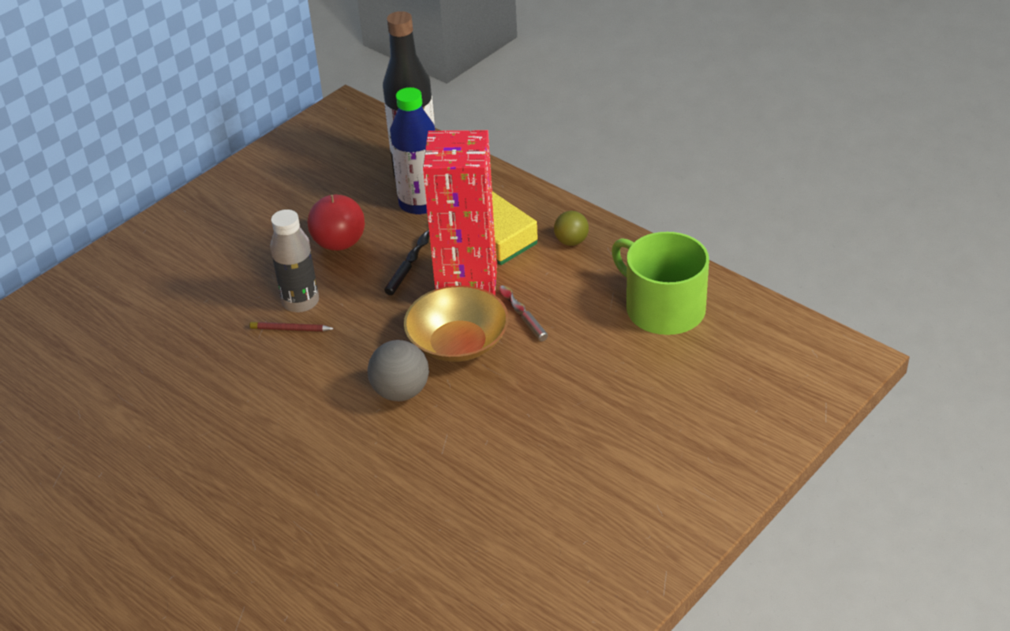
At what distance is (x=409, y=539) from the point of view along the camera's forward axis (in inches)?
56.87

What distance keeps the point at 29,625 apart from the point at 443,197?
2.009 feet

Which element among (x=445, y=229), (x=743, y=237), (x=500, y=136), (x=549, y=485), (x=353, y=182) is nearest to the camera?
(x=549, y=485)

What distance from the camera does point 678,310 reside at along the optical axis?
1.62 meters

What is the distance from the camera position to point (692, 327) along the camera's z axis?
5.416ft

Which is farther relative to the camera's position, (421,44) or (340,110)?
(421,44)

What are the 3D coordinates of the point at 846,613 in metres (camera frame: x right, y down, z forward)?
(0.580, 0.507, 2.453)

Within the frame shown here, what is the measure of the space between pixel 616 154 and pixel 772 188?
0.38 m

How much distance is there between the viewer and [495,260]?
5.668ft

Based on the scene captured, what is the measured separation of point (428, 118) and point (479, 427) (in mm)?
424

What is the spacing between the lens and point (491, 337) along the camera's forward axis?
5.392 ft

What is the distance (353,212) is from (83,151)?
37.3 cm

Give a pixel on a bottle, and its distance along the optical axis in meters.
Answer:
(293,263), 1.652 meters

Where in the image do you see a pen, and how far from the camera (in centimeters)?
(289, 326), 167.5 centimeters

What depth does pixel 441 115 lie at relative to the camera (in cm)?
359.7

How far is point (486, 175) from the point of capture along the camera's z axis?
1583 millimetres

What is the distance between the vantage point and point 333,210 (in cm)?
174.3

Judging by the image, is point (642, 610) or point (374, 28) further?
point (374, 28)

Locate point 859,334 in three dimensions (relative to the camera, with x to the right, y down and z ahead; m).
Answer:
(0.402, 0.021, 1.633)
